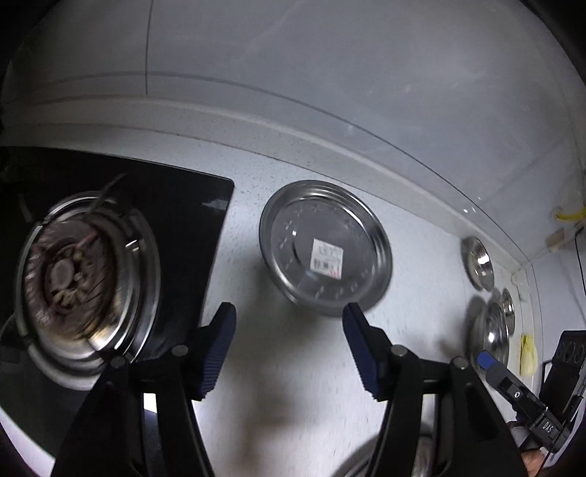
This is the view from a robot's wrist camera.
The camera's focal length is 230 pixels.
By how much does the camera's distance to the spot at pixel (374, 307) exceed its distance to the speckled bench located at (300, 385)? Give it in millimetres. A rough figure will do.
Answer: About 64 mm.
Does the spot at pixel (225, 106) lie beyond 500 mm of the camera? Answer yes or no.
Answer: No
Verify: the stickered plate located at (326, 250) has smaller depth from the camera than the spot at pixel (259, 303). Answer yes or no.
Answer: No
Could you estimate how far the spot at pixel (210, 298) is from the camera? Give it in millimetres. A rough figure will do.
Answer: Around 193 mm.
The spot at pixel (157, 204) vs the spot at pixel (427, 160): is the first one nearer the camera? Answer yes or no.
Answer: Yes
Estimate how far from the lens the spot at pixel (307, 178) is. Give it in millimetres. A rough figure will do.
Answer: 291 mm, roughly.
